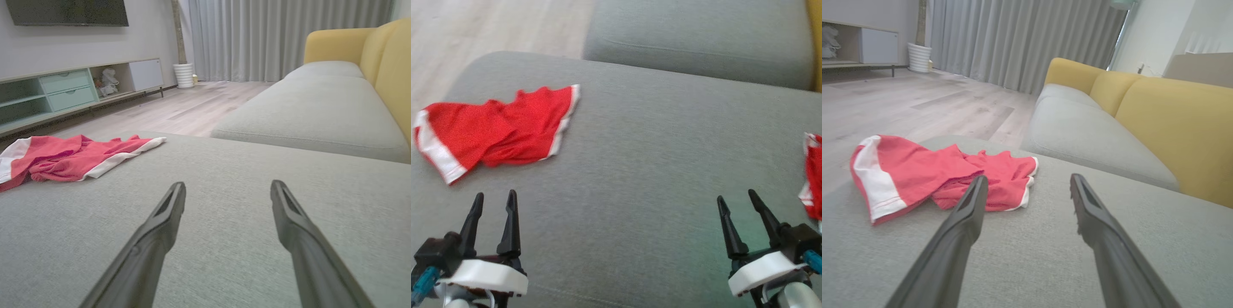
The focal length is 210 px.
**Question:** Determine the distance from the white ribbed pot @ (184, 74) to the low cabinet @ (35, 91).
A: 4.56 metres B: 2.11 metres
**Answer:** B: 2.11 metres

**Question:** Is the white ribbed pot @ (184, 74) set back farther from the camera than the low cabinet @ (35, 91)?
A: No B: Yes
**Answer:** B: Yes

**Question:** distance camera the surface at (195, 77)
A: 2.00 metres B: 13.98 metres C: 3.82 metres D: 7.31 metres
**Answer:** C: 3.82 metres

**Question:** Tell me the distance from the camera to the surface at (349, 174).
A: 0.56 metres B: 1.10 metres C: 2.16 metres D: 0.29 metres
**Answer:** D: 0.29 metres

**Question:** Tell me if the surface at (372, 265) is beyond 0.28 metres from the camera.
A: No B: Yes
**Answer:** A: No

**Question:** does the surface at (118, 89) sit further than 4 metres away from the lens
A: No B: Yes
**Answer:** A: No

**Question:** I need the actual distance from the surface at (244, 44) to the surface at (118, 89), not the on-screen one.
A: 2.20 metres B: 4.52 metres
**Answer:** A: 2.20 metres

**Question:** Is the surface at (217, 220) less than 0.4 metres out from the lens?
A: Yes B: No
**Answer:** A: Yes

